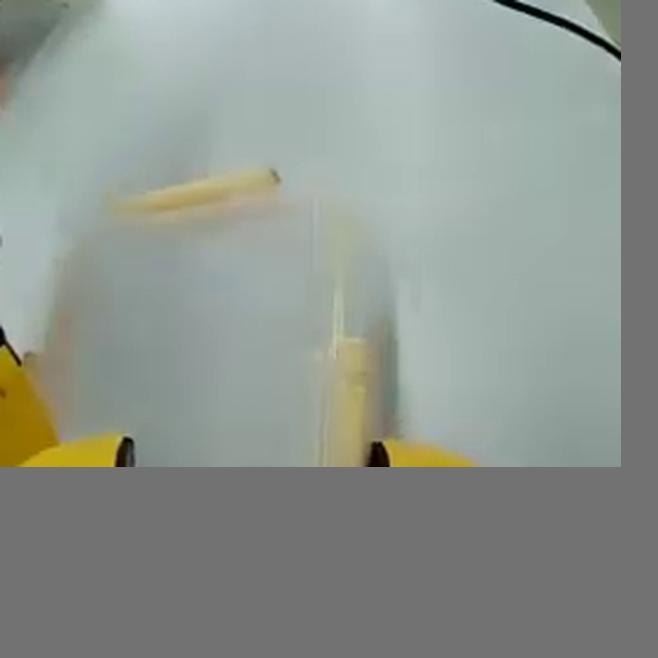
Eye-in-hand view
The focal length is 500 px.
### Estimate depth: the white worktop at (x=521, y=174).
214mm.

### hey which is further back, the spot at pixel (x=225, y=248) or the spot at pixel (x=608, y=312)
The spot at pixel (x=225, y=248).

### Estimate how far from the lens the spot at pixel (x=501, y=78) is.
248mm.

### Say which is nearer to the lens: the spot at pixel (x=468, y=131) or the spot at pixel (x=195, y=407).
The spot at pixel (x=195, y=407).

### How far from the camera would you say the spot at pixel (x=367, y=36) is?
303mm.

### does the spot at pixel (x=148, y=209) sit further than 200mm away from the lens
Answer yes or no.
Yes.

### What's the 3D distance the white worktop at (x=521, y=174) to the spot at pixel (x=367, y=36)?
147mm.

